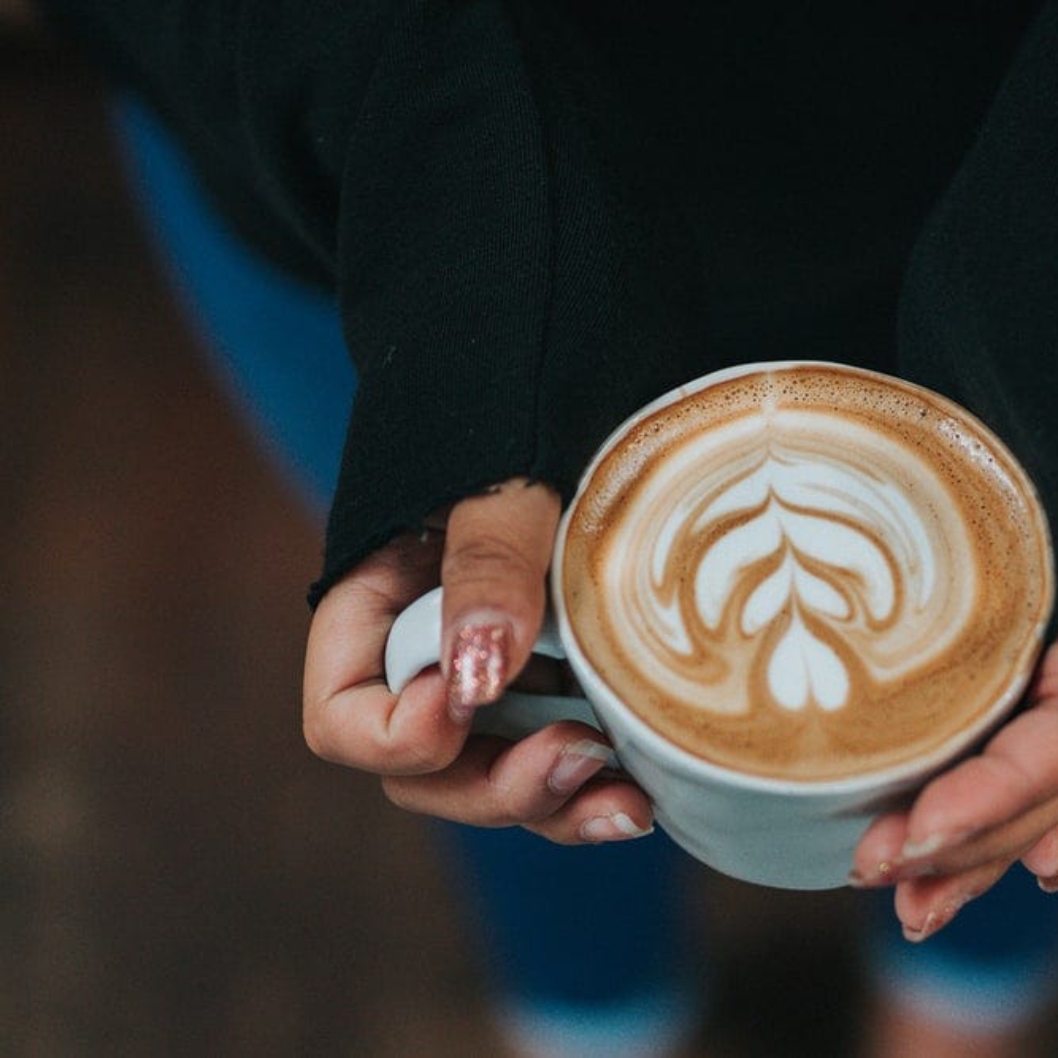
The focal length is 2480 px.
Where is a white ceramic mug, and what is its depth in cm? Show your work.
Location: (681, 776)
Endpoints: (429, 595), (862, 833)
Apparent span = sqrt((862 - 429)^2 + (833 - 595)^2) = 494 px
Real span ≈ 9.2 cm
Depth = focal length * real span / apparent span = 2480 * 9.2 / 494 = 46.2 cm
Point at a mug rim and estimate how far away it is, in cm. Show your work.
Location: (784, 784)
Endpoints: (555, 541), (1022, 684)
Apparent span = sqrt((1022 - 555)^2 + (684 - 541)^2) = 488 px
Real span ≈ 8.9 cm
Depth = focal length * real span / apparent span = 2480 * 8.9 / 488 = 45.2 cm
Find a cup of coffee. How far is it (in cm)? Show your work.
Location: (787, 609)
Endpoints: (506, 733), (1030, 486)
Apparent span = sqrt((1030 - 506)^2 + (733 - 486)^2) = 579 px
Real span ≈ 11.3 cm
Depth = focal length * real span / apparent span = 2480 * 11.3 / 579 = 48.4 cm
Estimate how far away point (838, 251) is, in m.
0.615
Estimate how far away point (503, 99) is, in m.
0.525
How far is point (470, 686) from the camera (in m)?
0.451
